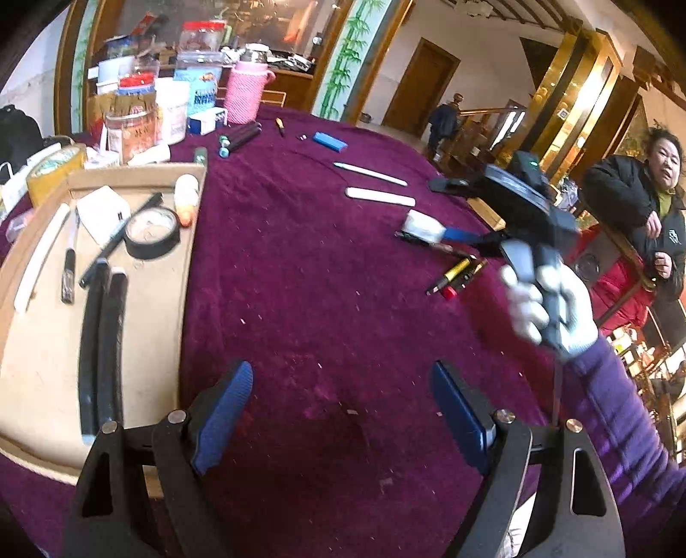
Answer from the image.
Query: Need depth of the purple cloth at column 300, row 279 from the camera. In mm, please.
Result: 236 millimeters.
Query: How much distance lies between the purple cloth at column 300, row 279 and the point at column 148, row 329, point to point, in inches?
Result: Approximately 5.4 inches.
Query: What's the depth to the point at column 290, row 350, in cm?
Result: Somewhere near 18.8 centimeters.
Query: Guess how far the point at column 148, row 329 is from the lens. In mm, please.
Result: Somewhere near 152 millimeters.
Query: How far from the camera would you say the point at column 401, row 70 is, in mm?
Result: The depth is 3342 millimeters.
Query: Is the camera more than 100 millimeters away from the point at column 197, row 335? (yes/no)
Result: Yes
